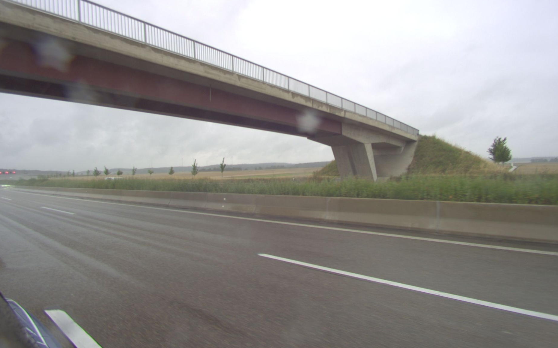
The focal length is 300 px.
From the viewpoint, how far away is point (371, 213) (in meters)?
9.52

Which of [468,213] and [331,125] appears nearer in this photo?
[468,213]

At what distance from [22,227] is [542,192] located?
1487cm

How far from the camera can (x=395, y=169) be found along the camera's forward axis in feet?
126

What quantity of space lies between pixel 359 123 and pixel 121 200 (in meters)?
21.8

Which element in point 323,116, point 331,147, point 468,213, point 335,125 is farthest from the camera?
point 331,147

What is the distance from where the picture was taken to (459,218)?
8.00m

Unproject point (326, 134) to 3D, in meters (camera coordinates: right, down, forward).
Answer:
(4.59, -3.74, 29.29)

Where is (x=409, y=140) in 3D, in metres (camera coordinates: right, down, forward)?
(17.98, -4.51, 41.96)

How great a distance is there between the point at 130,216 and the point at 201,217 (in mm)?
3134

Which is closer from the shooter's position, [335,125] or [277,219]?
[277,219]

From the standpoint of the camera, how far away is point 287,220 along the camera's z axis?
1099 centimetres

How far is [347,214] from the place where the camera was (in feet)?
32.8

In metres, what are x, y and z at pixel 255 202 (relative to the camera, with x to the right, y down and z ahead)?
(-1.01, 1.21, 12.92)

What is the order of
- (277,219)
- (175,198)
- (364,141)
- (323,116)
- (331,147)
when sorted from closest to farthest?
(277,219) → (175,198) → (323,116) → (364,141) → (331,147)

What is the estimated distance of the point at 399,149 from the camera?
40.8 metres

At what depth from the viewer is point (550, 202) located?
7235 mm

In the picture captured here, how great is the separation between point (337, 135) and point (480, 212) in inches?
840

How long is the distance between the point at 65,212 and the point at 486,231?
16.9 meters

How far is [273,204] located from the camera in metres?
12.1

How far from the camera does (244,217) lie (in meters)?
11.7

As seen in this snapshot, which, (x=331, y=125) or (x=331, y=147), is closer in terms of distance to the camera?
(x=331, y=125)

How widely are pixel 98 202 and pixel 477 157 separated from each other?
4126 cm
